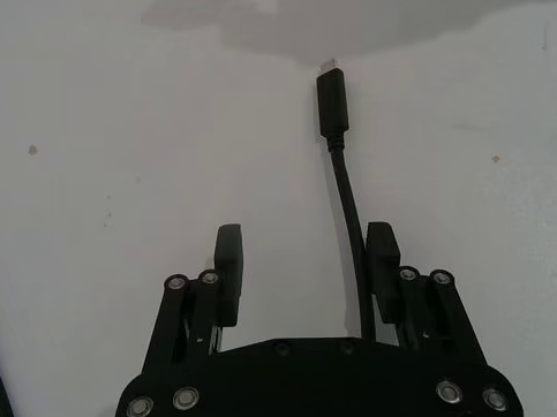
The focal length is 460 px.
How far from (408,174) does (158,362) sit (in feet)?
0.378

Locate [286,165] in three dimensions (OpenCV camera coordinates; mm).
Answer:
(4, -19, 197)

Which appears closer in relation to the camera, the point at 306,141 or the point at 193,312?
the point at 193,312

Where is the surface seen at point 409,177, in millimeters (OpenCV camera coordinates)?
(52, -12, 179)

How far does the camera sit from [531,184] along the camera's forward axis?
0.540ft

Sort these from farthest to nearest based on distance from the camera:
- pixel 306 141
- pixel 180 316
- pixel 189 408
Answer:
pixel 306 141 > pixel 180 316 > pixel 189 408

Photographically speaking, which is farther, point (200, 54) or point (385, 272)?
point (200, 54)

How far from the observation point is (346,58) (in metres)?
0.201

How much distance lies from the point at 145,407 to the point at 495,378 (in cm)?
7.7

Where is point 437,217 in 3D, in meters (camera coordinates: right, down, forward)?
(0.061, 0.003, 0.172)

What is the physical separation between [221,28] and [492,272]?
169mm

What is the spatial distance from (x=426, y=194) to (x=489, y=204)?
0.91 inches

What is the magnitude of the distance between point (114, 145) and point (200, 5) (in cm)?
8.6

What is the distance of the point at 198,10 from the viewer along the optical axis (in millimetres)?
234

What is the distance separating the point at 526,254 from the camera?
0.522 ft

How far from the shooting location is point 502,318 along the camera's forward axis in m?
0.156

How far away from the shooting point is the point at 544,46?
0.575 ft

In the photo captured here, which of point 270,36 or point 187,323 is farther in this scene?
point 270,36

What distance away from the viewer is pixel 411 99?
0.187 m

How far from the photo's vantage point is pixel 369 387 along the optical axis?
10.0 centimetres

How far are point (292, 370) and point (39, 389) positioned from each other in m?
0.165

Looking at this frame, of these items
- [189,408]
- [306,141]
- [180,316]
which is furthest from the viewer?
[306,141]

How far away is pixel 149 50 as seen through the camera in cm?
23.9
